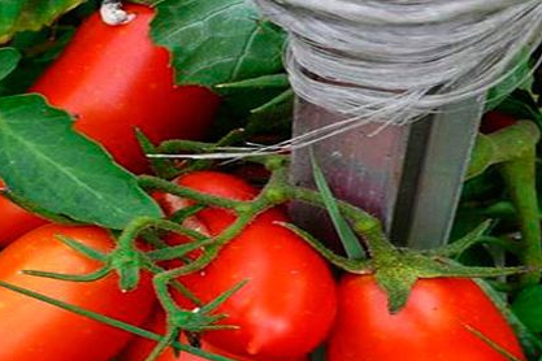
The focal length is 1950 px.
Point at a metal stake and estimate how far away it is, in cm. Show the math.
Location: (391, 169)
Opposite edges: (291, 168), (465, 170)
Apparent span = sqrt((465 - 291)^2 + (170 - 168)^2) = 174 px
True span: about 4.0 cm
Depth = focal length * true span / apparent span = 1950 * 4.0 / 174 = 44.8 cm
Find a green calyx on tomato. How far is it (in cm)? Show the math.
Location: (406, 262)
Opposite edges: (286, 226), (525, 270)
Apparent span = sqrt((525 - 286)^2 + (270 - 226)^2) = 243 px
True span: about 5.5 cm
Depth = focal length * true span / apparent span = 1950 * 5.5 / 243 = 44.1 cm
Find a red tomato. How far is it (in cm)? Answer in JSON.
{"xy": [7, 342], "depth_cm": 44.6}
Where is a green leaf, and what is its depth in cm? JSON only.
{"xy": [51, 162], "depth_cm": 45.2}
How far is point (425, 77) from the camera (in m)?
0.413
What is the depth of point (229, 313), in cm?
43.4
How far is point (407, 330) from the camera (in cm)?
43.8
